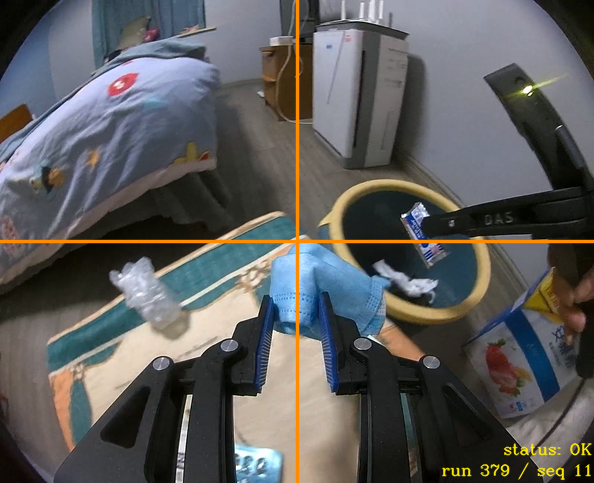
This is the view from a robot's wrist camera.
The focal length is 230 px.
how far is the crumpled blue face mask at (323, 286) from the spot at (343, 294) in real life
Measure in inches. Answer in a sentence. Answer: The distance of the spot at (343, 294) from the crumpled blue face mask at (323, 286) is about 0.6 in.
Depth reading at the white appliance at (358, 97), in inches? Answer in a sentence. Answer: The white appliance at (358, 97) lies at roughly 25.7 in from the camera.
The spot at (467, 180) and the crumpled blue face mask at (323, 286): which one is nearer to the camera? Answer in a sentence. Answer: Looking at the spot at (467, 180) and the crumpled blue face mask at (323, 286), the camera sits closer to the crumpled blue face mask at (323, 286).
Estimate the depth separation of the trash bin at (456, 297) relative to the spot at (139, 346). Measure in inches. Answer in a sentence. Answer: How much farther the trash bin at (456, 297) is than the spot at (139, 346) from the camera: 3.8 in.
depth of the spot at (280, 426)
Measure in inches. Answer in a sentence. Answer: The range from the camera to the spot at (280, 426) is 6.9 in.
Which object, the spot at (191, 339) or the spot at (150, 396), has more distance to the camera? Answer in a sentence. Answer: Seen from the camera, of the spot at (191, 339) and the spot at (150, 396) the further one is the spot at (191, 339).
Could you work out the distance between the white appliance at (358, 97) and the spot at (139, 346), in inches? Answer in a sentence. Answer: A string stretched from the white appliance at (358, 97) to the spot at (139, 346) would measure 34.6 in.
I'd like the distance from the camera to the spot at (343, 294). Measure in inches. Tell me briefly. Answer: The camera depth at the spot at (343, 294) is 5.2 in.
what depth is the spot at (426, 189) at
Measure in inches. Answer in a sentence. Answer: The spot at (426, 189) has a depth from the camera of 14.2 in.
